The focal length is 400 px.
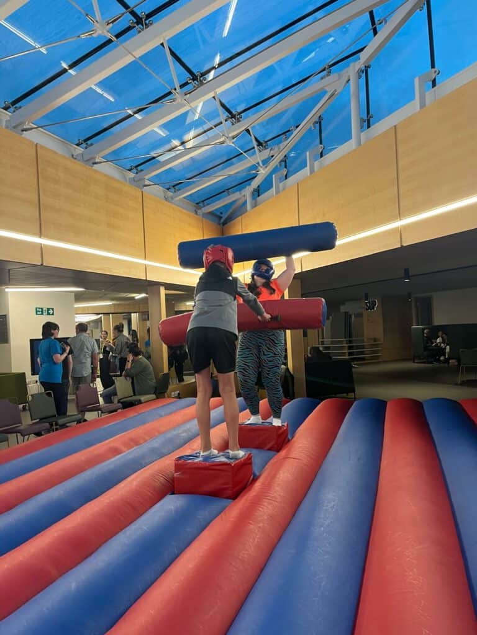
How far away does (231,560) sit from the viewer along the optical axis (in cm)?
147

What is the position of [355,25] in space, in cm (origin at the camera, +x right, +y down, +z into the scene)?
(141, -353, 477)

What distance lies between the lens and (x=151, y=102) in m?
4.93

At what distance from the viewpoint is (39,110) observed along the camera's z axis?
13.7 feet

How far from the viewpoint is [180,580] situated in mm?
1349

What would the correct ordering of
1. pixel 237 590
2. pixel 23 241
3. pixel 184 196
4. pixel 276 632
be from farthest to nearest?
1. pixel 184 196
2. pixel 23 241
3. pixel 237 590
4. pixel 276 632

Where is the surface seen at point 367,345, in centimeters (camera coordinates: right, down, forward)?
(441, 95, 1355)

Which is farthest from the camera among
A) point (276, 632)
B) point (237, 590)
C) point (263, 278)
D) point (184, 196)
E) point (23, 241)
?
point (184, 196)

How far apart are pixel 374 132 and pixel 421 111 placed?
127 cm

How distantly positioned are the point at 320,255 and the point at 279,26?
2.67 m

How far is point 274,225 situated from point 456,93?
319 cm

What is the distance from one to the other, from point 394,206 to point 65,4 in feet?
11.8

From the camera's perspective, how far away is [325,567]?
1.41 metres

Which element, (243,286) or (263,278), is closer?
(243,286)

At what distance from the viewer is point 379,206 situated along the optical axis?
4324 mm

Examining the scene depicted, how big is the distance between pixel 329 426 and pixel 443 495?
5.38ft

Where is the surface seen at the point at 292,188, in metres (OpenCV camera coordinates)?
(0.79, -1.90, 5.82)

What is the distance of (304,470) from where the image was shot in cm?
241

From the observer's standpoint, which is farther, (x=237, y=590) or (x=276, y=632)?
(x=237, y=590)

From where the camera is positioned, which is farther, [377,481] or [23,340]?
[23,340]

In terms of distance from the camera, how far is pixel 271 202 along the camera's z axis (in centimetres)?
636

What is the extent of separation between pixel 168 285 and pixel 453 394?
5.74m

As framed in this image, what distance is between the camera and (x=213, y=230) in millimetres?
7926
